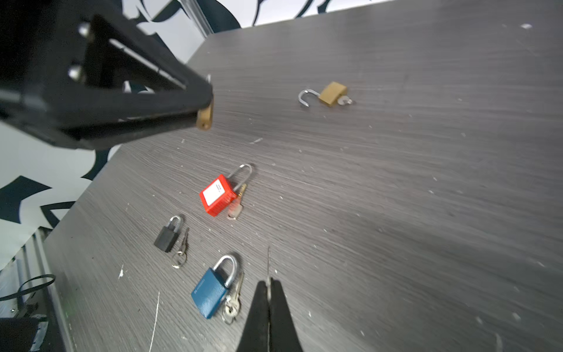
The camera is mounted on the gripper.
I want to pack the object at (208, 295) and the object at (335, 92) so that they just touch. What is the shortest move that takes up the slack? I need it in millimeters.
226 mm.
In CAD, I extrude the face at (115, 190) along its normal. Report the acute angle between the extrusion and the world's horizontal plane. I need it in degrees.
90 degrees.
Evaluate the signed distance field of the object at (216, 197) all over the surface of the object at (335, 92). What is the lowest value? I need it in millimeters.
123 mm.
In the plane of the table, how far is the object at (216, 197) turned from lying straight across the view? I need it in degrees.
35 degrees.
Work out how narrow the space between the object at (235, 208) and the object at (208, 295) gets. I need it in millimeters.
52 mm.
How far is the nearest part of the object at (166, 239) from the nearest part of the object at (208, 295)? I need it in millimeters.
86 mm.
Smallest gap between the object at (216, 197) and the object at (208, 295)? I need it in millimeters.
66 mm.
